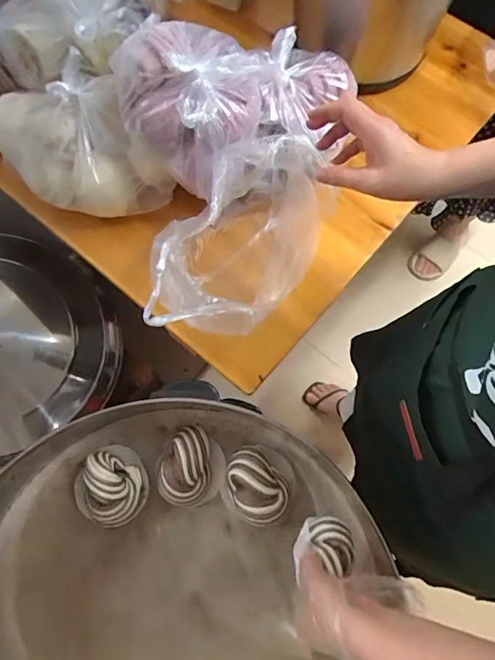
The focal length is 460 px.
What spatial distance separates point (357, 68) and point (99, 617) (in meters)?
0.841

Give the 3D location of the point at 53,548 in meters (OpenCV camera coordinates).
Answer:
(-0.243, 0.273, 0.571)

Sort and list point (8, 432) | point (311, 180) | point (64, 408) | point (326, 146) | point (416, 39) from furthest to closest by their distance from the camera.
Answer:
point (64, 408)
point (8, 432)
point (416, 39)
point (311, 180)
point (326, 146)

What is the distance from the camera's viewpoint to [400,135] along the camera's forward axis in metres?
0.416

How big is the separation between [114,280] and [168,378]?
73.0 cm

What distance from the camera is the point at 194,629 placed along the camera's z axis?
1.736 ft

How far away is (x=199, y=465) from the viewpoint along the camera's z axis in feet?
1.942

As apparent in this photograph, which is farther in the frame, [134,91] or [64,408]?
[64,408]

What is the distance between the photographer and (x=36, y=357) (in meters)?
1.017

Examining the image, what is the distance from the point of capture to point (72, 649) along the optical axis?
545mm

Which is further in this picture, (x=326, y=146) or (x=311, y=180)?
(x=311, y=180)

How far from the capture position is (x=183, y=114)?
1.689ft

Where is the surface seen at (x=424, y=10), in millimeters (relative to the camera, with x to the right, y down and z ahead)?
(249, -449, 643)

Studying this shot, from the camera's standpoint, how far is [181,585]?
0.562 m

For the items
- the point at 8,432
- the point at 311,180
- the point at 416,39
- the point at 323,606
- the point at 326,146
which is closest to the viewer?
the point at 323,606

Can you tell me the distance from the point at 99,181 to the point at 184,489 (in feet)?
1.341

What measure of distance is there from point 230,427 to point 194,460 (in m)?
0.067

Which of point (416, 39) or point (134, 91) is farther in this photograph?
point (416, 39)

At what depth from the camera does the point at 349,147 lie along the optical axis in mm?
486

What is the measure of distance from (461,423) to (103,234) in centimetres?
51.3

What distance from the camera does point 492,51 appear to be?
29.54 inches

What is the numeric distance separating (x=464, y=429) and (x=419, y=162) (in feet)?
0.808

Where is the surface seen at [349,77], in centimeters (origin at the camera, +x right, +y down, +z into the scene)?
(13.9, -34.4, 62.4)
